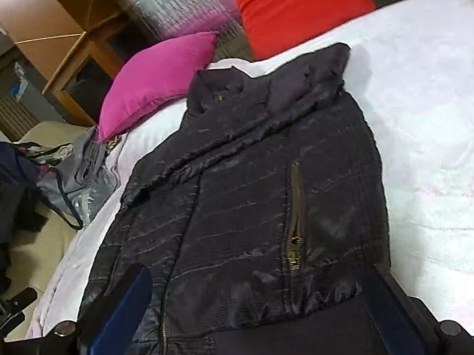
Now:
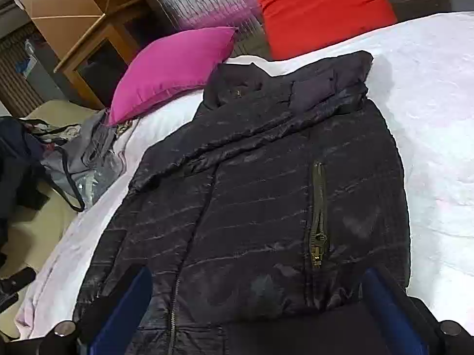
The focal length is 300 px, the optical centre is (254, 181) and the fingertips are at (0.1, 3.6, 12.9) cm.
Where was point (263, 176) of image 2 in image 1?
[244, 181]
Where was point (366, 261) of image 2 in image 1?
[342, 263]
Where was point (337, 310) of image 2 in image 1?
[317, 315]
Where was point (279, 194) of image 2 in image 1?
[259, 198]
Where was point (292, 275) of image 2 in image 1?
[270, 281]
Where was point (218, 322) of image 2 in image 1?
[205, 331]
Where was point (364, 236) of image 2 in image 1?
[340, 236]
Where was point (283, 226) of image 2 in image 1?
[263, 231]
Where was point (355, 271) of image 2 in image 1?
[331, 273]
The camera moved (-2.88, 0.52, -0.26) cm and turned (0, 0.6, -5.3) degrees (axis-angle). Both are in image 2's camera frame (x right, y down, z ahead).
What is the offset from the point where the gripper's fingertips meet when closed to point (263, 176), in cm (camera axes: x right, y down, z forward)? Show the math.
In image 1: (244, 181)
Lens distortion: small
With the camera's turn undone = (244, 181) rotated by (0, -0.6, 5.3) degrees = (241, 180)
Parallax in x = 241 - 263 = -22 px
Pixels from centre = 241 - 254 = -13 px
Depth = (focal length * move right - pixels from centre * move ahead) / parallax = (300 * (-2.88) - (-13) * (-0.26)) / (-22) = (-864 - 3.38) / (-22) = -867.38 / (-22) = 39.4 cm
Right of the camera = (x - centre x) * depth / focal length = (263 - 254) * 39.4 / 300 = 1.2 cm
Down from the camera = (y - centre y) * depth / focal length = (176 - 181) * 39.4 / 300 = -0.7 cm
Offset = (right, down, depth) - fingertips = (1.2, -0.7, 39.4) - (0.1, 3.6, 12.9) = (1.1, -4.3, 26.5) cm
Is that point where the fingertips would close? no
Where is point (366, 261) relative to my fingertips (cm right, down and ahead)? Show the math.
In image 1: (342, 263)
Lens distortion: too large to triangulate
Depth by eye ≈ 21.7 cm
Right of the camera ≈ 8.7 cm
Down from the camera ≈ 6.3 cm
Offset = (right, down, depth) - fingertips = (8.7, 6.3, 21.7) - (0.1, 3.6, 12.9) = (8.6, 2.7, 8.8) cm
Is that point where the fingertips would close? no
